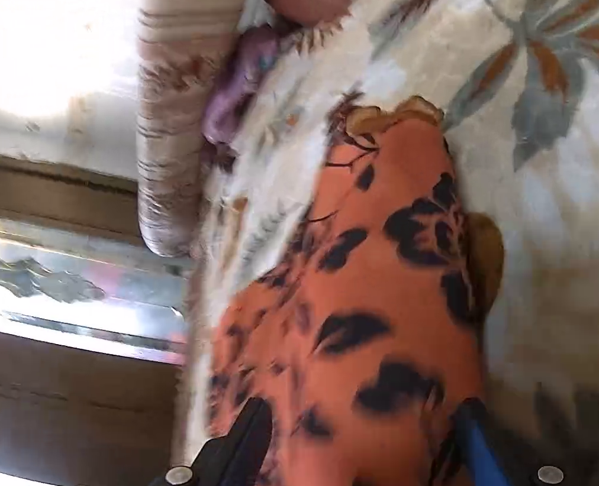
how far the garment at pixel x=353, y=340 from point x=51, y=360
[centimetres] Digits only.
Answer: 109.6
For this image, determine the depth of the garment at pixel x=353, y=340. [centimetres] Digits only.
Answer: 11.7
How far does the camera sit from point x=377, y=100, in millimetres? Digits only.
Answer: 272
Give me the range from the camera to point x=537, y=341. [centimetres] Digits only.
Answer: 10.8
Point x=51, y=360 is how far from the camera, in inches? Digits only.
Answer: 33.6
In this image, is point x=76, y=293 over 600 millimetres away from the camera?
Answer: Yes
